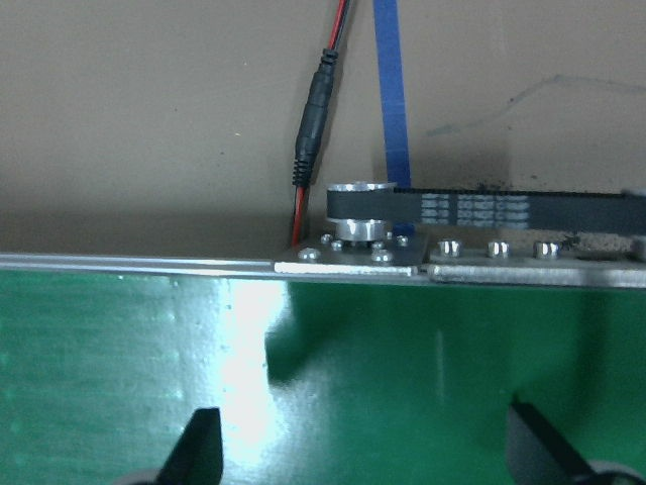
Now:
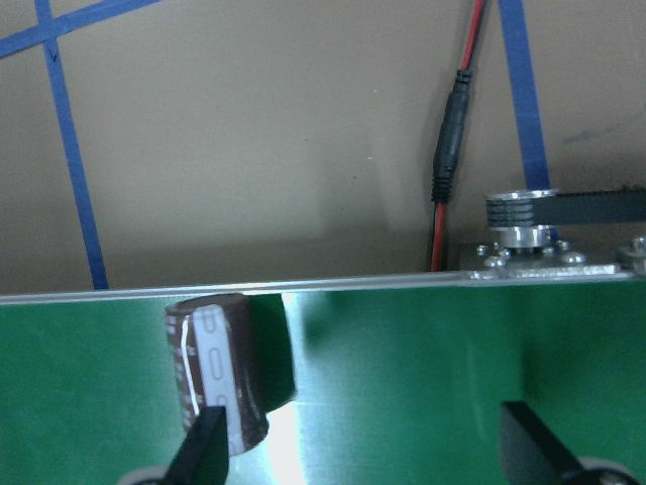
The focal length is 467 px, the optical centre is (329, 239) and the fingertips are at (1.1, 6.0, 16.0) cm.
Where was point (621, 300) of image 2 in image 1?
[413, 304]
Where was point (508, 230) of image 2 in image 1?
[341, 222]
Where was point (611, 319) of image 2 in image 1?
[405, 322]
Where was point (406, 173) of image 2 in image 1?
[273, 153]
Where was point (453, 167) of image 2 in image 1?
[315, 151]
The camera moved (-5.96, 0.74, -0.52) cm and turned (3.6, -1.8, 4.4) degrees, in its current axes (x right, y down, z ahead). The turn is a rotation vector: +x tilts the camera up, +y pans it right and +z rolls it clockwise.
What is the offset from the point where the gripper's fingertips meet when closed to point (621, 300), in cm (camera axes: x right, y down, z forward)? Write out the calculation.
In image 1: (413, 304)
Lens distortion: small
Corrected for the turn = (413, 304) rotated by (-3.6, 1.8, -4.4) degrees = (435, 327)
Disparity in x = 435 - 621 = -186 px
Pixels from centre = 435 - 329 = 106 px
Depth = (focal length * move right - pixels from centre * move ahead) / disparity = (467 * (-5.96) - 106 * (-0.52)) / (-186) = (-2783.32 - (-55.12)) / (-186) = -2728.2 / (-186) = 14.7 cm
Right of the camera = (x - centre x) * depth / focal length = (621 - 329) * 14.7 / 467 = 9.2 cm
Down from the camera = (y - centre y) * depth / focal length = (300 - 239) * 14.7 / 467 = 1.9 cm
From the fingertips = (right, down, depth) - fingertips = (9.2, 1.9, 14.7) - (1.1, 6.0, 16.0) = (8.1, -4.1, -1.3) cm
Would closing now pinch that exact spot? no
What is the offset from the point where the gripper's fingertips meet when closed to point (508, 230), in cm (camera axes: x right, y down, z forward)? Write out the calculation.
In image 1: (341, 222)
Lens distortion: small
Corrected for the turn = (341, 222) rotated by (-3.6, 1.8, -4.4) degrees = (355, 250)
Disparity in x = 355 - 508 = -153 px
Pixels from centre = 355 - 329 = 26 px
Depth = (focal length * move right - pixels from centre * move ahead) / disparity = (467 * (-5.96) - 26 * (-0.52)) / (-153) = (-2783.32 - (-13.52)) / (-153) = -2769.8 / (-153) = 18.1 cm
Right of the camera = (x - centre x) * depth / focal length = (508 - 329) * 18.1 / 467 = 6.9 cm
Down from the camera = (y - centre y) * depth / focal length = (230 - 239) * 18.1 / 467 = -0.3 cm
From the fingertips = (right, down, depth) - fingertips = (6.9, -0.3, 18.1) - (1.1, 6.0, 16.0) = (5.8, -6.3, 2.1) cm
Would closing now pinch that exact spot? no
